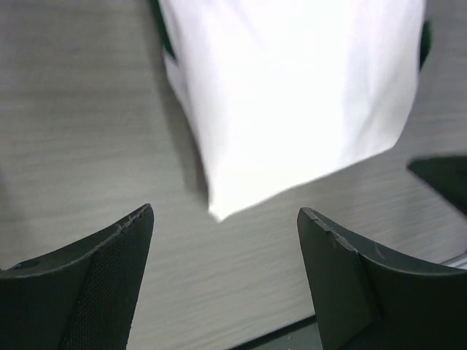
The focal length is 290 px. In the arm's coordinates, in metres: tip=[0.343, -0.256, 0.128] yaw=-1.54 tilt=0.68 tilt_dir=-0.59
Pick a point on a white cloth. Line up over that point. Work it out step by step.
White cloth: pixel (294, 90)
Going straight down, the gripper lands at: (171, 157)
Offset right in the picture ≈ 0.106 m
Offset up in the picture ≈ 0.055 m
Picture right, in the arm's axes = (cos(yaw), sin(yaw)) = (cos(-1.54), sin(-1.54)) = (0.031, -1.000)
Picture up, in the arm's axes = (-sin(yaw), cos(yaw)) = (1.000, 0.031)
Move = offset right × picture right + offset up × picture up = 0.106 × (0.031, -1.000) + 0.055 × (1.000, 0.031) = (0.058, -0.104) m
Goal = tip + move = (0.343, -0.256) + (0.058, -0.104) = (0.401, -0.360) m
Length of the move = √(0.058² + (-0.104)²) = 0.119 m
Lined up before the move (within 0.02 m)? 0.119 ≥ 0.02, so no
